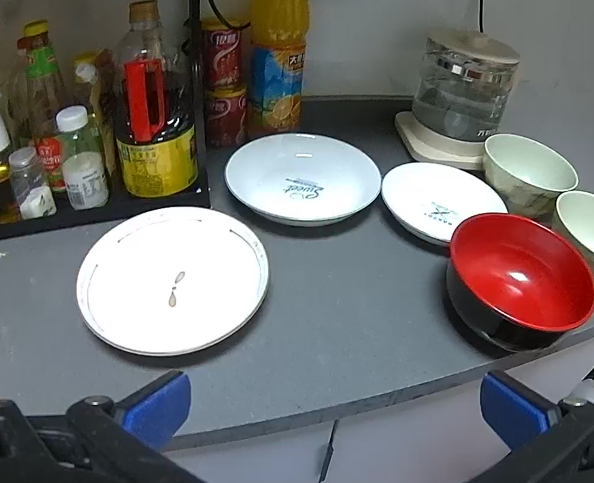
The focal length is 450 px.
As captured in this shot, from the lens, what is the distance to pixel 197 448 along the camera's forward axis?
369 millimetres

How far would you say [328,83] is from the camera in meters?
0.72

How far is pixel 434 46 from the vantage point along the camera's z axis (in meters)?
0.59

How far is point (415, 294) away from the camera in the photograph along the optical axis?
46.7 centimetres

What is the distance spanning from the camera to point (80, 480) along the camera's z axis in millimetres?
59

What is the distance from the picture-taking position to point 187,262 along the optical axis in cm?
47.8

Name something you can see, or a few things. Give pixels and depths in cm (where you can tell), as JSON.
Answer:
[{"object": "orange juice bottle", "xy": [279, 49], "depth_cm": 56.9}, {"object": "smaller white plate", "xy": [440, 205], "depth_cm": 58.8}, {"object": "glass kettle", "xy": [464, 91]}, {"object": "grey counter", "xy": [342, 348], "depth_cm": 41.1}, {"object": "flat white plate", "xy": [173, 279], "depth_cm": 46.0}]

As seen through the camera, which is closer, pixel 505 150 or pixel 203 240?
pixel 203 240

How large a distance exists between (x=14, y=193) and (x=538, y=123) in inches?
39.49

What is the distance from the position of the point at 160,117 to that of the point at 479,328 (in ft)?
1.35

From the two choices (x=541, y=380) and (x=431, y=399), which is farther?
(x=541, y=380)

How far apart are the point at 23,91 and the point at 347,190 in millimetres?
468

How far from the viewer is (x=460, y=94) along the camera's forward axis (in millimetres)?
598

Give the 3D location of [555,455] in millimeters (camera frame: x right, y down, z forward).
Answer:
(47, 39, 65)

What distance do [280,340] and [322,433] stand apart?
0.11 m

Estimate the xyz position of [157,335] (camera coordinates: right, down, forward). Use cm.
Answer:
(-13.3, 8.7, 40.2)

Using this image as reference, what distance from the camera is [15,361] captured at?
370 mm

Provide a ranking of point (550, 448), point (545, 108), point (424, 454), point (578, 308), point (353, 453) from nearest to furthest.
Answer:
point (550, 448)
point (578, 308)
point (353, 453)
point (424, 454)
point (545, 108)
